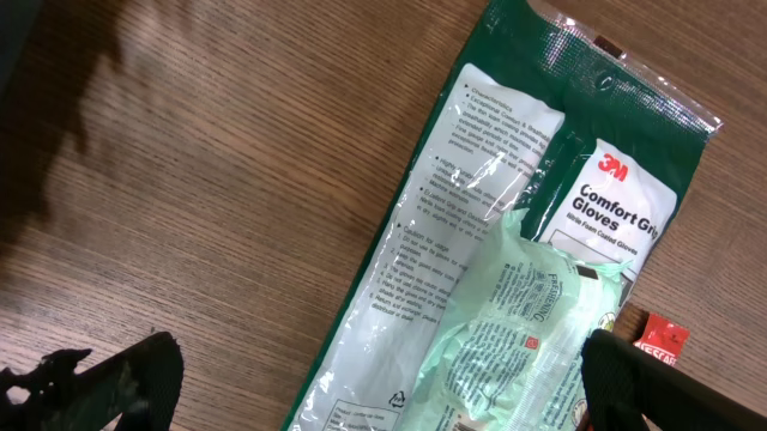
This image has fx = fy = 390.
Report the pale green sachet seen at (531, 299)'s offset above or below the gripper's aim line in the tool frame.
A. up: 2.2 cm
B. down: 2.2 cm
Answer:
B
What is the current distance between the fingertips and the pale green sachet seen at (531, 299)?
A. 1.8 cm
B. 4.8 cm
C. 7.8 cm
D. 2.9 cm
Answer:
C
